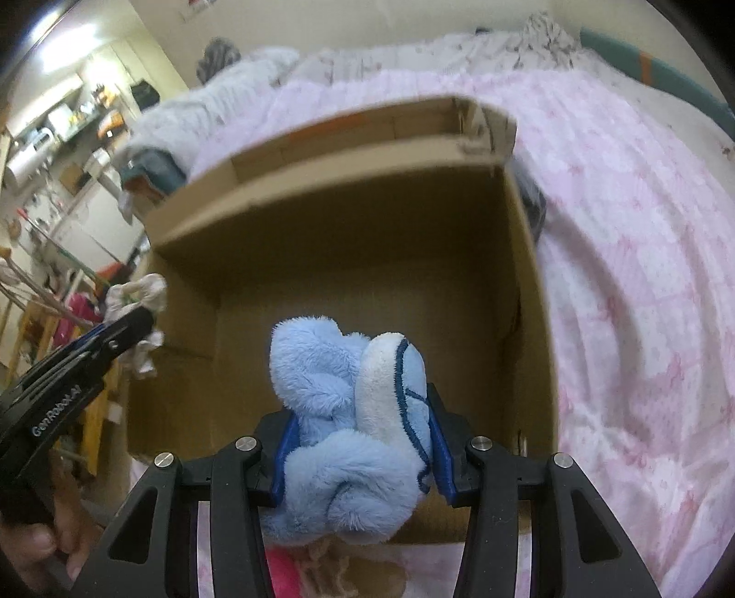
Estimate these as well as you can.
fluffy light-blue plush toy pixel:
344,414
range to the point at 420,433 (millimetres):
87
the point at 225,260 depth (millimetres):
228
